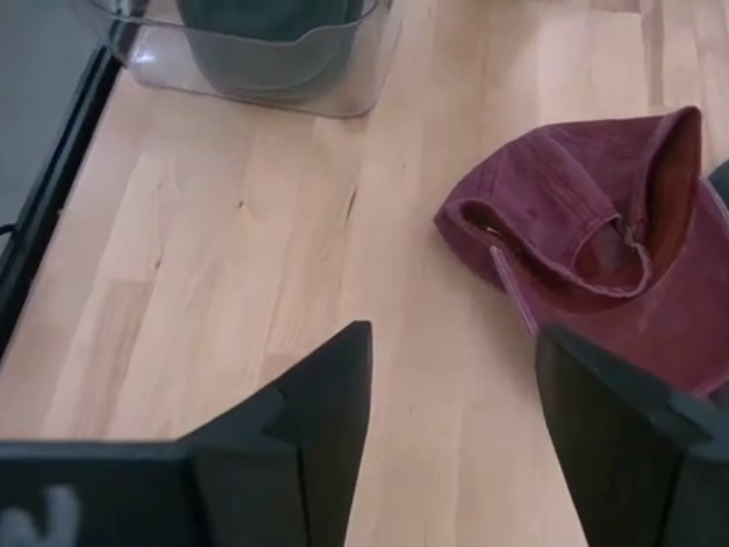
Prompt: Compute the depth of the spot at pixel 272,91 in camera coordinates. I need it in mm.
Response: 415mm from the camera.

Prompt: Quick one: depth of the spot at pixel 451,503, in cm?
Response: Maybe 30.9cm.

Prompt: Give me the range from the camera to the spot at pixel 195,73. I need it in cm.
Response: Its depth is about 45.5cm.

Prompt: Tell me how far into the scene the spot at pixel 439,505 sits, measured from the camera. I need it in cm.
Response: Roughly 30.9cm from the viewpoint.

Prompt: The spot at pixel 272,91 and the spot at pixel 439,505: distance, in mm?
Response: Somewhere around 339mm.

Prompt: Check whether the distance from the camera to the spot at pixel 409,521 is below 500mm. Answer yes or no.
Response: yes

